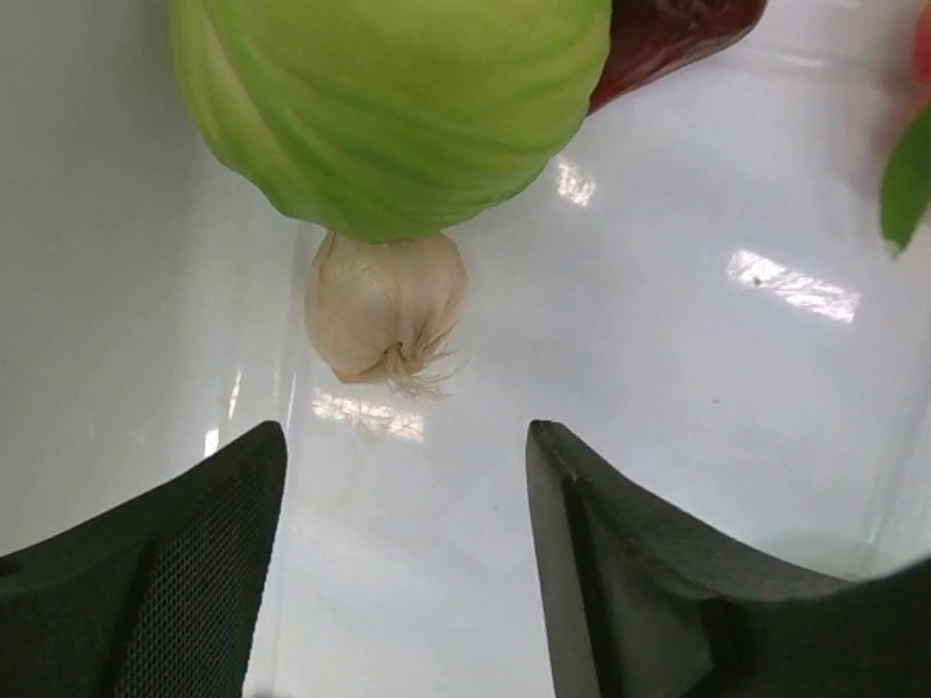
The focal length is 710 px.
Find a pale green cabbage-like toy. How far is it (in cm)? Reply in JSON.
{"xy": [391, 63], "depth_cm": 13.0}
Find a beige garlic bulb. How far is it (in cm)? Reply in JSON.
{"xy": [358, 329], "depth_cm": 19.4}
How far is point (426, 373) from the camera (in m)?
0.233
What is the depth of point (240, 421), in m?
0.241
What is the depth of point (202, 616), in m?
0.096
